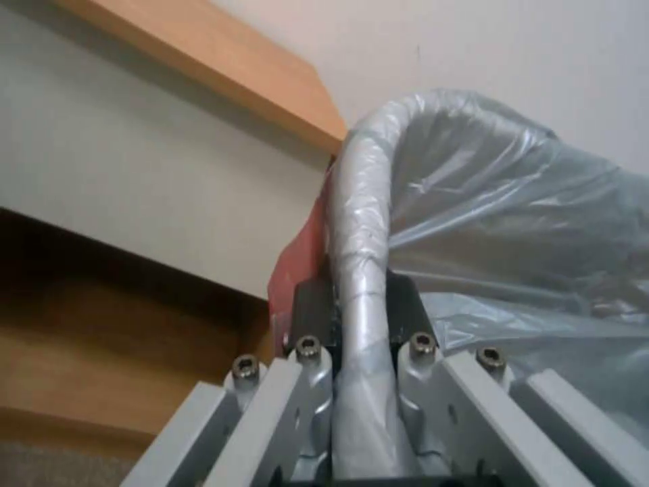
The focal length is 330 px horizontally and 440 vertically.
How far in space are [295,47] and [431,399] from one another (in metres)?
0.606

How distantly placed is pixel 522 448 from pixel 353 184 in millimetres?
84

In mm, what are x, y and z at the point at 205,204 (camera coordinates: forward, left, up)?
(332, 119, 31)

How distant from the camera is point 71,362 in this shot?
1.513 feet

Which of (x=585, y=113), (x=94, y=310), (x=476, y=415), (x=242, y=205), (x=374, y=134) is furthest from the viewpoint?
(x=585, y=113)

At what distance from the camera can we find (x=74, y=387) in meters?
0.442

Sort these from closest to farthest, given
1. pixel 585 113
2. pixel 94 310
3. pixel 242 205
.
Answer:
pixel 242 205 < pixel 94 310 < pixel 585 113

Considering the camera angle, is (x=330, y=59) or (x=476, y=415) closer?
(x=476, y=415)

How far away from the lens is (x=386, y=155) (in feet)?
0.439

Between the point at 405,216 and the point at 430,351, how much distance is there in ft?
0.281

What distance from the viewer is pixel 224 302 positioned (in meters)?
0.671

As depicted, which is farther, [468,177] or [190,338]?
[190,338]

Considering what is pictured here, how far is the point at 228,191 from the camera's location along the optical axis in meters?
0.329

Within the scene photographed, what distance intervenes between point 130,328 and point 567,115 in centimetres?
94.1

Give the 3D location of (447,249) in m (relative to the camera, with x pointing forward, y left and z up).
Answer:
(0.181, -0.068, -0.002)

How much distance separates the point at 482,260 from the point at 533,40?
25.67 inches

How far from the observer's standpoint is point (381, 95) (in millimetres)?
657

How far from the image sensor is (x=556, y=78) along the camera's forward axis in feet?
2.264

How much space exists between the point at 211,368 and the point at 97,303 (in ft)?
0.668

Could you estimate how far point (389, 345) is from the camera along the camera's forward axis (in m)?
0.104

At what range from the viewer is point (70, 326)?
49.3cm

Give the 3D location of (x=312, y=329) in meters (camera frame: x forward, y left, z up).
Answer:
(0.111, 0.004, -0.021)
